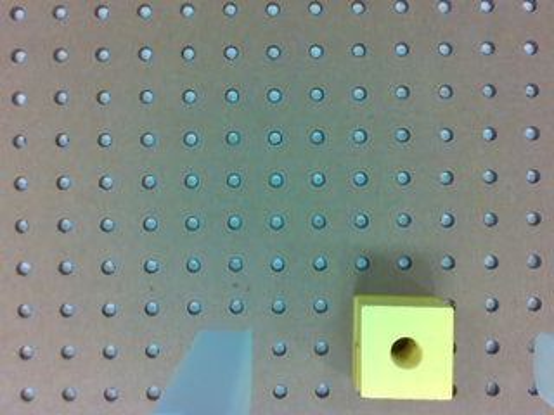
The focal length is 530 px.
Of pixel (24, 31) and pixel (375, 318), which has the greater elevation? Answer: pixel (375, 318)
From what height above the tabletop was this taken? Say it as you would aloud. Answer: fifteen inches
